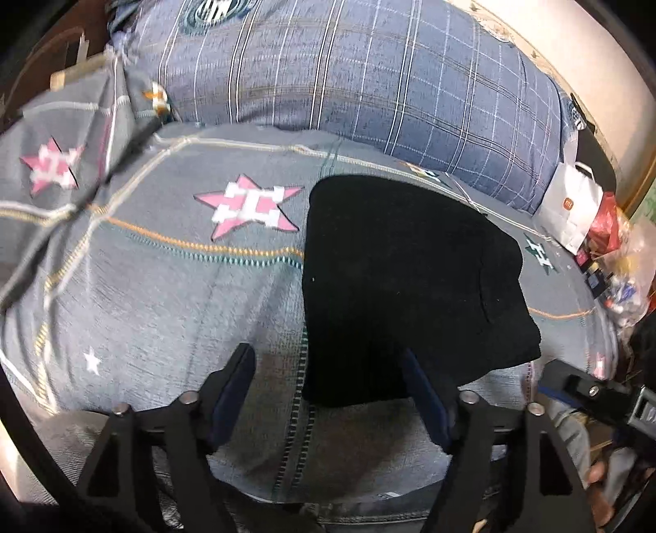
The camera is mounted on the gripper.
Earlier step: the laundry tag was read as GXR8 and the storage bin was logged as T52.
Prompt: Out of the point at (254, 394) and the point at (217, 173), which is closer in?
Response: the point at (254, 394)

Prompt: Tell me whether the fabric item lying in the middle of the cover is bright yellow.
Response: No, it is black.

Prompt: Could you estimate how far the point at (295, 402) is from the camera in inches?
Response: 5.3 inches

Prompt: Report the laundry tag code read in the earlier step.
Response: GXR8

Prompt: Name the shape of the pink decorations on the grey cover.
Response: They are star-shaped.

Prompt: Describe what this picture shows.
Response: Two dark gripper jaws reach over a grey, star-patterned cover with a black piece of fabric on it, with a blue plaid pillow behind and some bags at the right.

